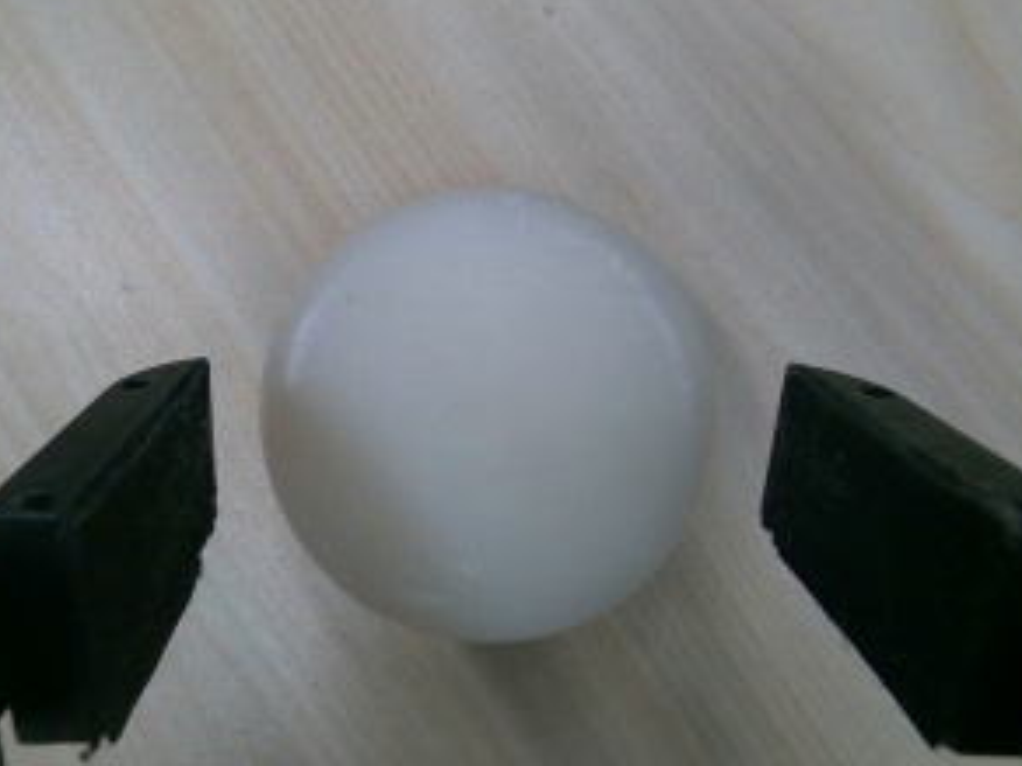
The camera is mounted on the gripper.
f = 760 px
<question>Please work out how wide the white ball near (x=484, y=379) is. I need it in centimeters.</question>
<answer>6.2 centimeters</answer>
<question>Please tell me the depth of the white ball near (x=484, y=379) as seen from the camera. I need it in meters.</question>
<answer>0.104 meters</answer>
